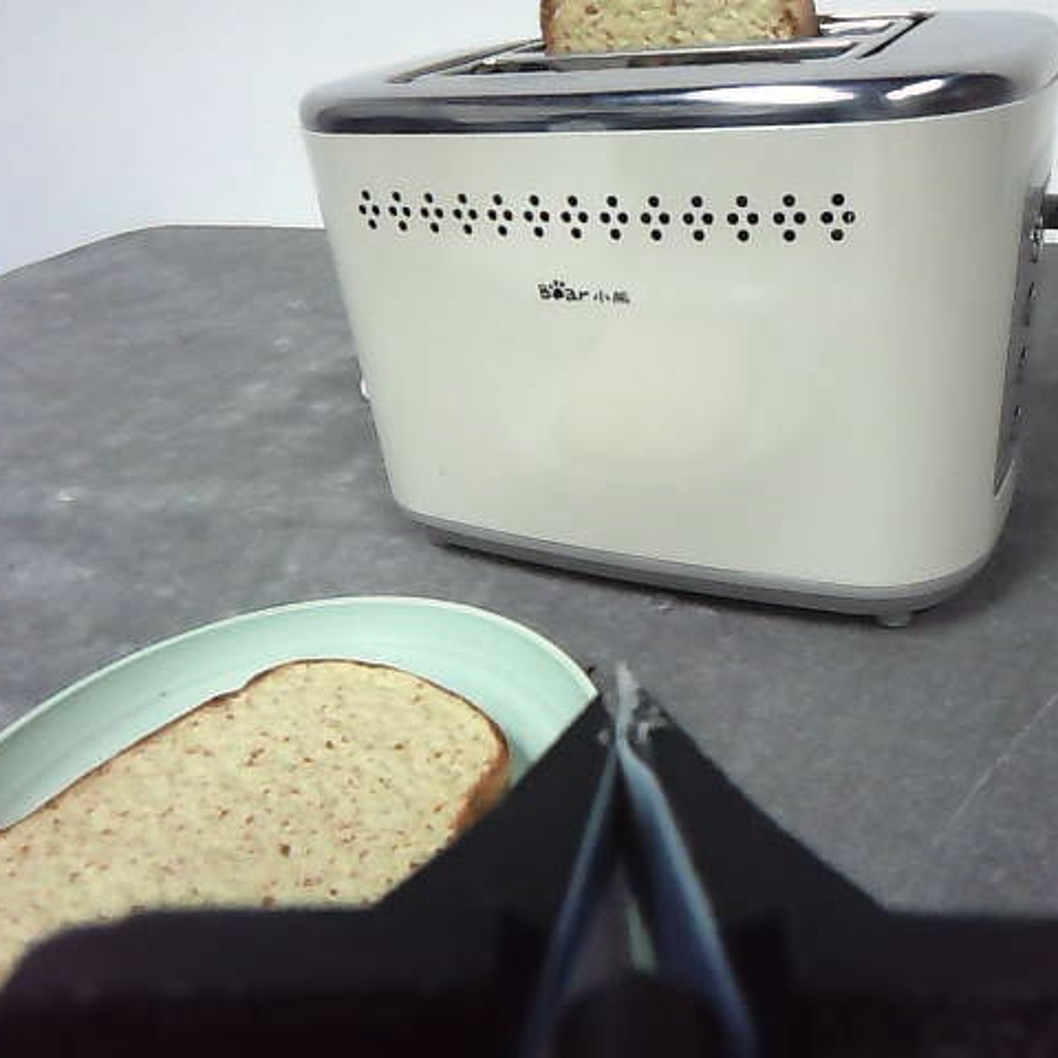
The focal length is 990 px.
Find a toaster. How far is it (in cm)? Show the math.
Pixel: (695, 397)
Opposite edges: (331, 243), (1027, 325)
Size in pixels = sqrt((1027 - 331)^2 + (325 - 243)^2) = 701 px
Physical size ≈ 23.2 cm
Depth = focal length * physical size / size in pixels = 990 * 23.2 / 701 = 32.8 cm
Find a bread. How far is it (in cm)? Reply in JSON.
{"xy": [210, 803], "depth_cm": 27.2}
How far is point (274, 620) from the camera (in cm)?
34.7
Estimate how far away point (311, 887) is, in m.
0.246
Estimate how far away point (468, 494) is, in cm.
38.3
